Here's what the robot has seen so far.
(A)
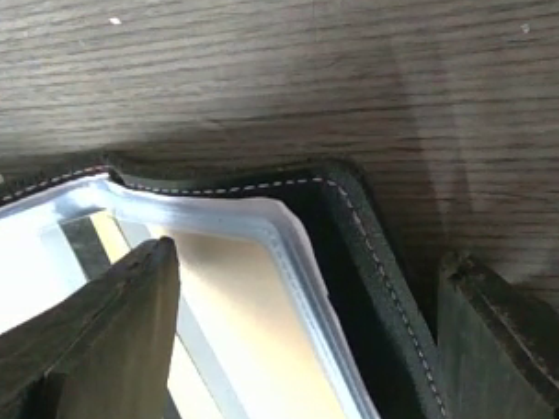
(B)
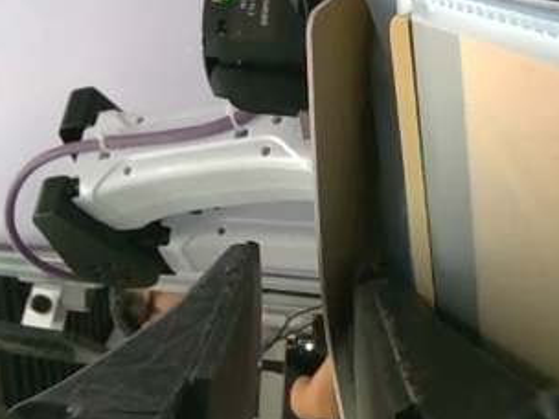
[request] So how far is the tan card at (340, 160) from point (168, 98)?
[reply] 71.7 centimeters.
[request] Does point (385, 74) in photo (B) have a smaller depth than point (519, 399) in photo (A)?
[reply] No.
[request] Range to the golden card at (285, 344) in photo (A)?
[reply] 15.5 centimeters.
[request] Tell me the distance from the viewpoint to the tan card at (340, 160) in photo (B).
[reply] 12.5 centimeters.
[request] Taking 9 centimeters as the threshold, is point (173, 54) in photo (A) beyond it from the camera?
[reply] Yes.
